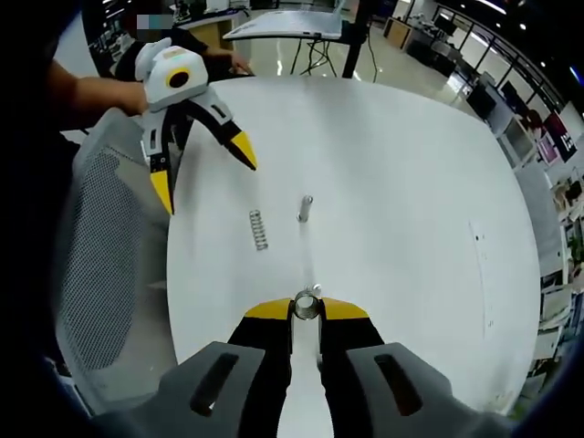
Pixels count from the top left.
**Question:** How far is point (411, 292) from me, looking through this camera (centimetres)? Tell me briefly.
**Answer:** I'd estimate 24.2 centimetres.

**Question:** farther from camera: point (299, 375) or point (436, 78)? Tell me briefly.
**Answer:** It would be point (436, 78).

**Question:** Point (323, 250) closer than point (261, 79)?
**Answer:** yes

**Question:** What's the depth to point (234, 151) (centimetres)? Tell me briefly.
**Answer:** I'd estimate 21.0 centimetres.

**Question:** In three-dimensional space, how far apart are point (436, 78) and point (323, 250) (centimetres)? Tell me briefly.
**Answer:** Approximately 448.3 centimetres.

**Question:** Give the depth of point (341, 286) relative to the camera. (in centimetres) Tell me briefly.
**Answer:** Looks like 24.0 centimetres.

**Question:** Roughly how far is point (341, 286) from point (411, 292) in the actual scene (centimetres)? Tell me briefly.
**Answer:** Estimated: 11.7 centimetres.

